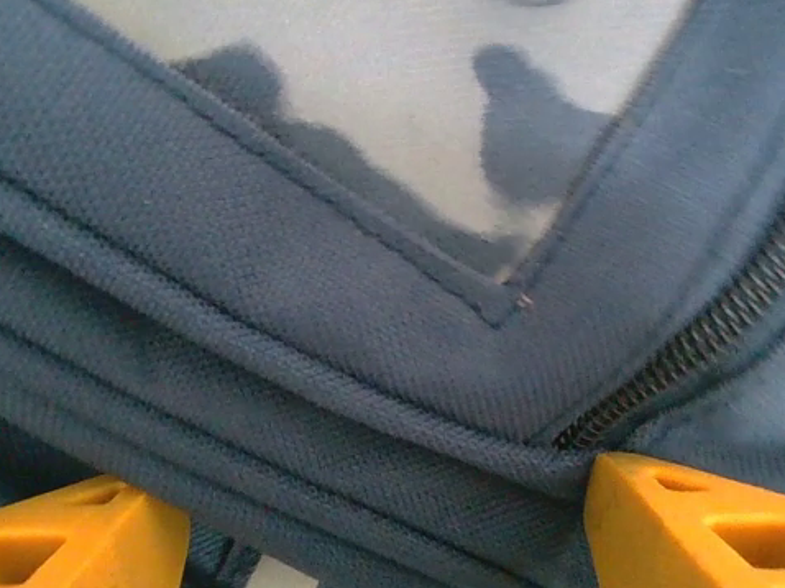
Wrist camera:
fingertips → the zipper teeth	0.057 metres.
